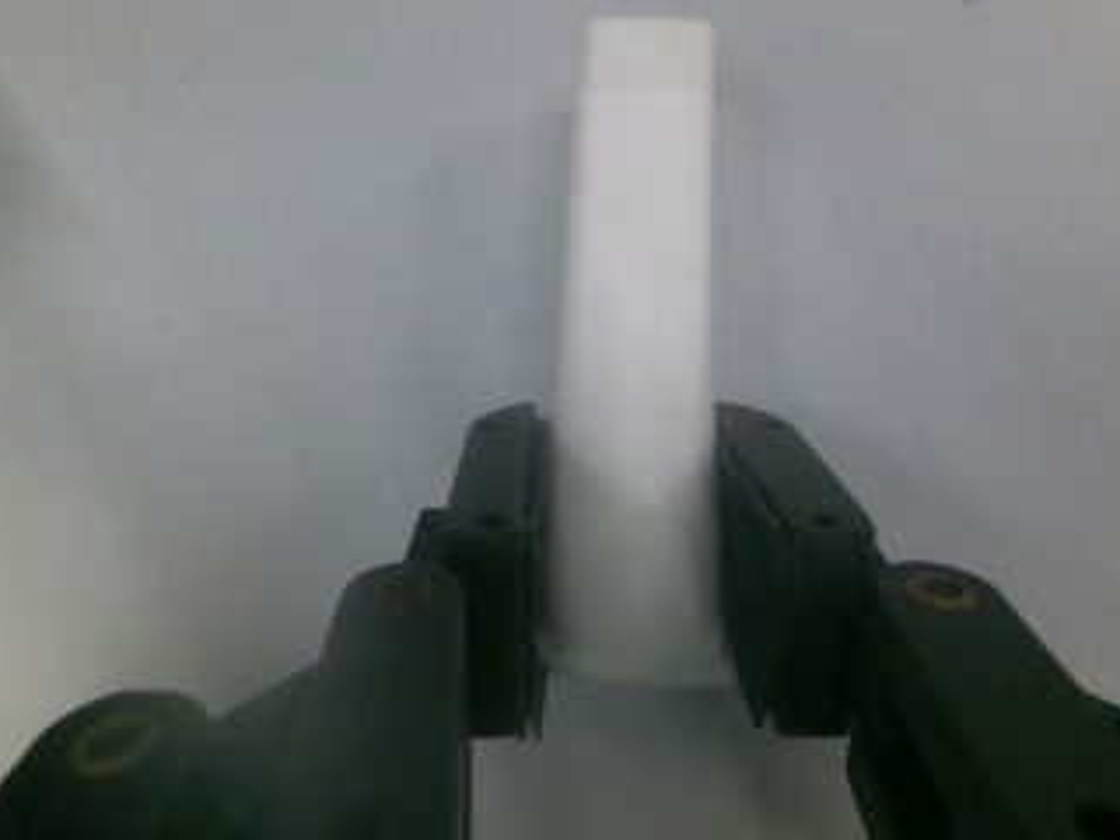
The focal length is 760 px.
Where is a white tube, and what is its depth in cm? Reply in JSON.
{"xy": [631, 610], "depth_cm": 7.6}
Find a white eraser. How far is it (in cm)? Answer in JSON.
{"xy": [645, 54], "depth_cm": 8.9}
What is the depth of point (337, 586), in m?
0.11
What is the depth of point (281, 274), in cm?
12.4
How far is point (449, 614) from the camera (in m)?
0.06
